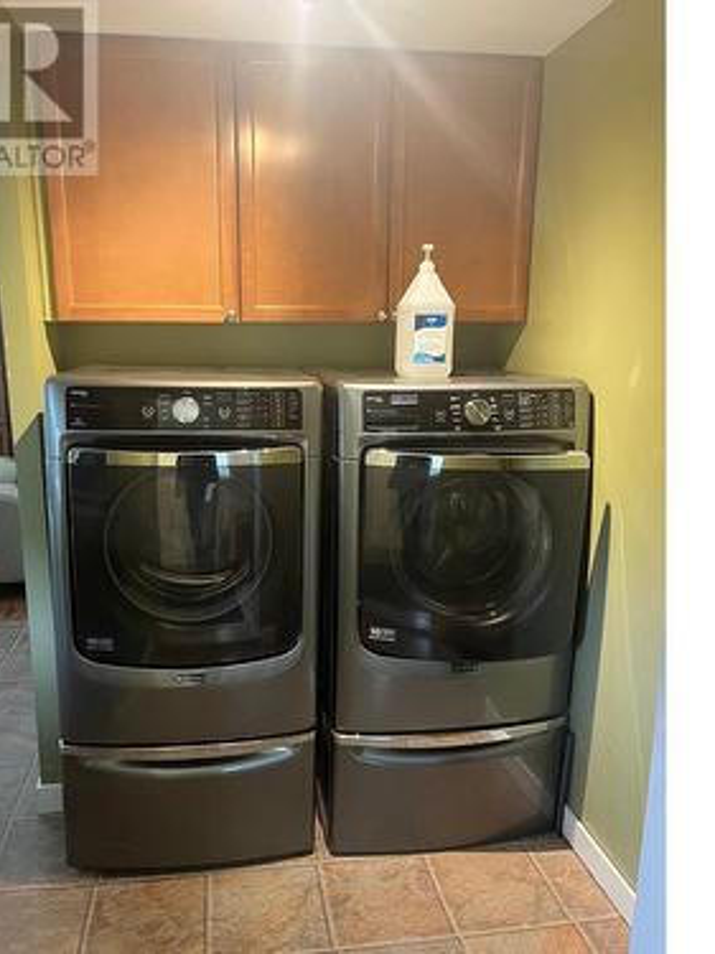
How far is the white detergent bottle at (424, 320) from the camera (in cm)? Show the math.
Edge pixels: (424, 243), (424, 380)
Real size ≈ 35.7 cm
Size in the image = 380 - 243 = 137 px
Focal length ≈ 680 px
Distance from the camera = focal length · real size / size in the image = 680 · 35.7 / 137 = 177.2 cm
